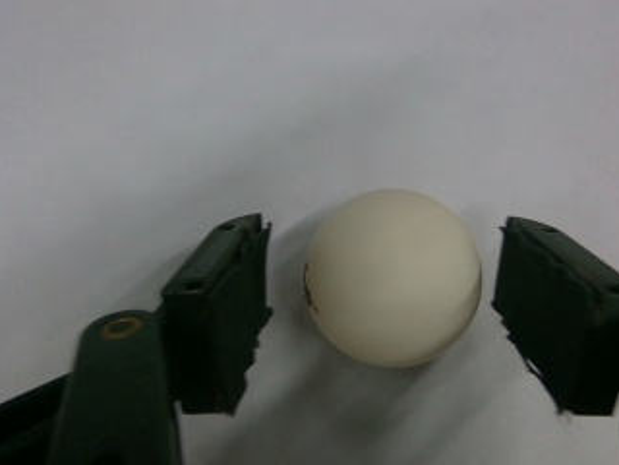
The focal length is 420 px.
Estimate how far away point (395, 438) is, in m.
0.107
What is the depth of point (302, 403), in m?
0.107
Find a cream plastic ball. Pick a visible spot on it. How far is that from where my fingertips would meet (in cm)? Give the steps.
Where the fingertips would meet: pixel (380, 260), depth ≈ 11.4 cm
Cream plastic ball: pixel (391, 278), depth ≈ 8.5 cm
Ahead = object depth − fingertip depth = 8.5 − 11.4 = -2.9 cm
Right of the fingertips ≈ 0.0 cm
Down from the fingertips ≈ 0.2 cm
Straight-line distance = √(ahead² + right² + down²) = √((-2.9)² + 0.0² + 0.2²) = 2.9 cm
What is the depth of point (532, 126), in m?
0.139
